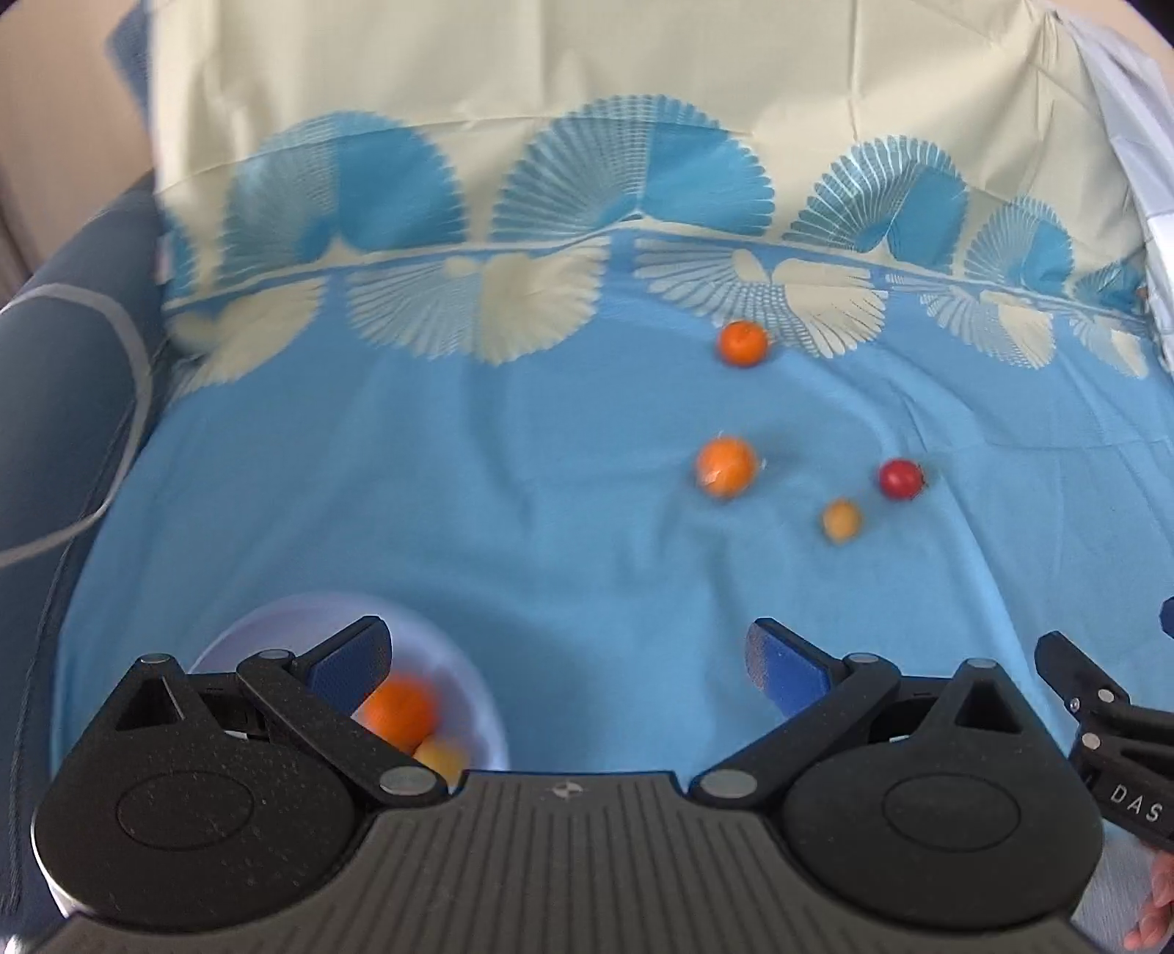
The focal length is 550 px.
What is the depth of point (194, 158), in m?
0.357
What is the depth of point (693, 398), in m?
0.400
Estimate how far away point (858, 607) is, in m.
0.298
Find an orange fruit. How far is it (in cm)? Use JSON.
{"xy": [727, 461], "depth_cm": 33.2}
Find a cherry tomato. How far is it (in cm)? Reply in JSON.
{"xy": [899, 478], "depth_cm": 33.7}
